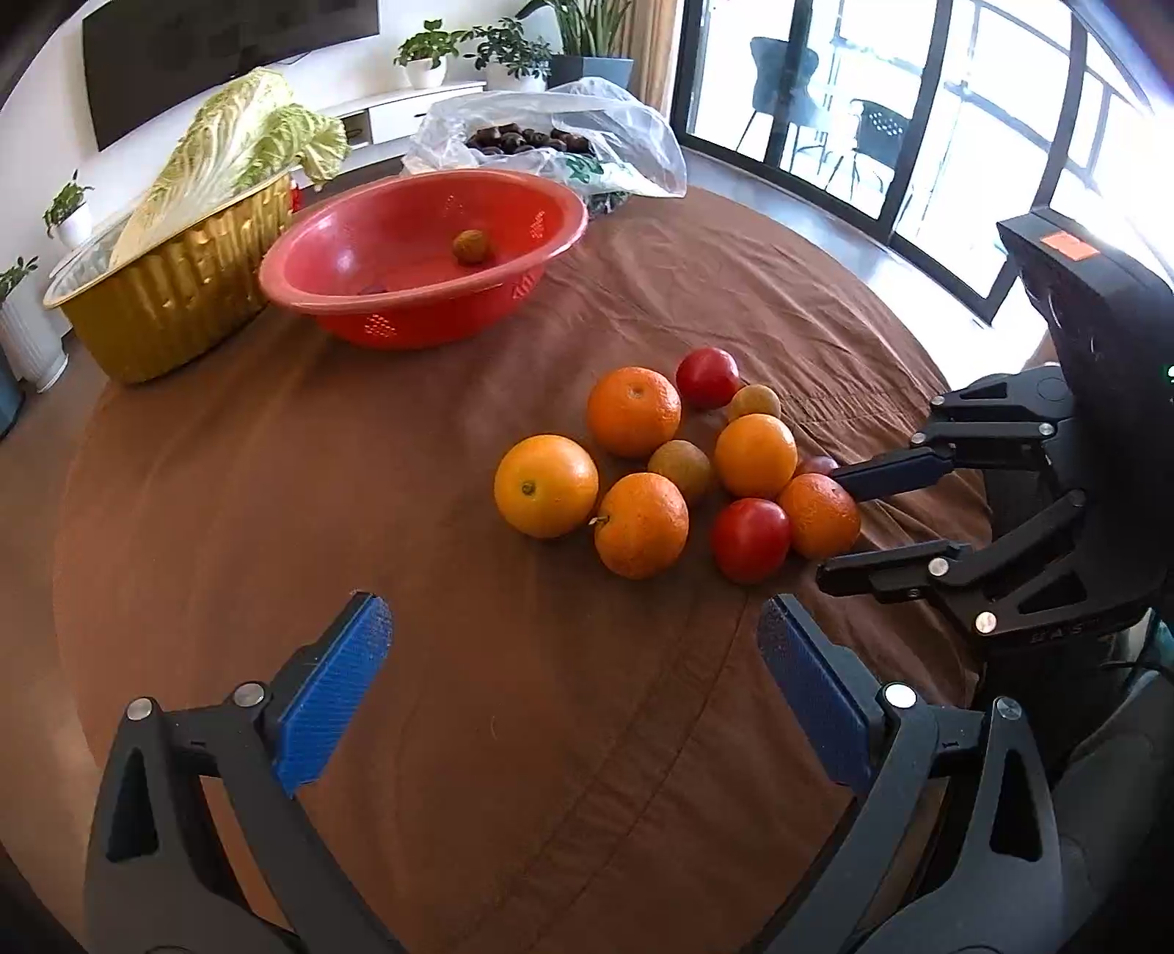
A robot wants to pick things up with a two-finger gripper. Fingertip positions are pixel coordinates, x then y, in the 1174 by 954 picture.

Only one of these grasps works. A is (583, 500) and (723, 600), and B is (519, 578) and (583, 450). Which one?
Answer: B

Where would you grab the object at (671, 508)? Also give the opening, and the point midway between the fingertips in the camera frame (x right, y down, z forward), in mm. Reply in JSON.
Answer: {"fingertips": [[479, 530], [695, 541]], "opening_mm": 81, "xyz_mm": [6, 24, 165]}

